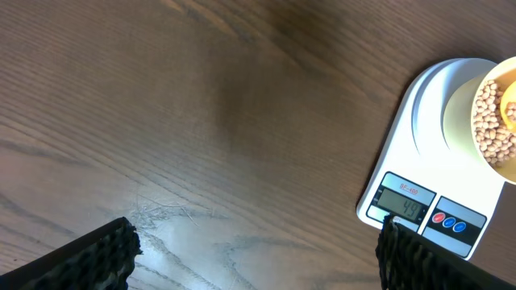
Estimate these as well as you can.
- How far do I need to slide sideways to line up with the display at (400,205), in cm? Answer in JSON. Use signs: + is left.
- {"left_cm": -15.3}
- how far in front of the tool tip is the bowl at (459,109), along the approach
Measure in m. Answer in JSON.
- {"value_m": 0.164}
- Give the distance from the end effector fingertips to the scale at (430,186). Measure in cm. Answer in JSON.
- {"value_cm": 26.9}
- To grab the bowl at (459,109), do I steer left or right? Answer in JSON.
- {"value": "right"}
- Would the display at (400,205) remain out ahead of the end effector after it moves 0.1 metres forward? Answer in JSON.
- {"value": true}
